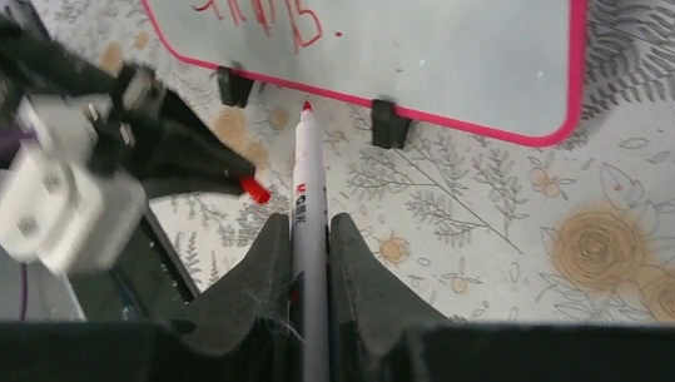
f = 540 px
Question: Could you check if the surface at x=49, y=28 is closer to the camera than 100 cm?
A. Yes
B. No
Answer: A

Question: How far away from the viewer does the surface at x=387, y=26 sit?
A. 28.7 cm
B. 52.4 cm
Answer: A

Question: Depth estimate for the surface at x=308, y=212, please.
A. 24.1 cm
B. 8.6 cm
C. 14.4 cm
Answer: C

